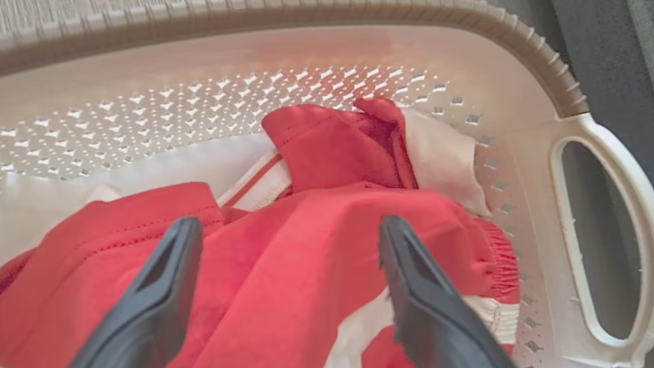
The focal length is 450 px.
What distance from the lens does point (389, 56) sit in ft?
0.64

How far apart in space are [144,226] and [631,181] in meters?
0.19

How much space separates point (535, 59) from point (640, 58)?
135 millimetres

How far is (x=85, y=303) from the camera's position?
0.481 ft

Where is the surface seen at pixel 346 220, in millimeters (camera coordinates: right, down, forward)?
(7, 13, 164)

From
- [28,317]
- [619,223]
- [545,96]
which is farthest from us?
[619,223]

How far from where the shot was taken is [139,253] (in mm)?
155

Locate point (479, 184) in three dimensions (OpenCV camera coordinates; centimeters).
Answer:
(7.9, 0.0, 23.6)

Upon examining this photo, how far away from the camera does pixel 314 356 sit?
14.5cm

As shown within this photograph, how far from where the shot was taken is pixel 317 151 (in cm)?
21.3

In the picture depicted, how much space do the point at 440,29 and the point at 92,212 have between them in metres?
0.15

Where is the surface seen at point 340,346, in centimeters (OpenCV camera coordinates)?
(0.5, 6.1, 16.8)

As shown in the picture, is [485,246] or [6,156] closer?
[6,156]

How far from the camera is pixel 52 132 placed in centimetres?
16.4

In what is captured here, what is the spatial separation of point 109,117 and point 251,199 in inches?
2.88

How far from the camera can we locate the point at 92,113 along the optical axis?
16.5cm

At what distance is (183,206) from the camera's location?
17.4 cm

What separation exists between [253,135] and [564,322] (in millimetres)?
175

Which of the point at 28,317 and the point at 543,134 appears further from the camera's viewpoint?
the point at 543,134

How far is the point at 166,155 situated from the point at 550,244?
18.6cm

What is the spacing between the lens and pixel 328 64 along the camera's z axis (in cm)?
19.2

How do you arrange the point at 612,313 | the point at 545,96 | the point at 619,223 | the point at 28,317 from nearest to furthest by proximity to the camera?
the point at 28,317 → the point at 545,96 → the point at 619,223 → the point at 612,313

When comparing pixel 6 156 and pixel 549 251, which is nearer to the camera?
pixel 6 156
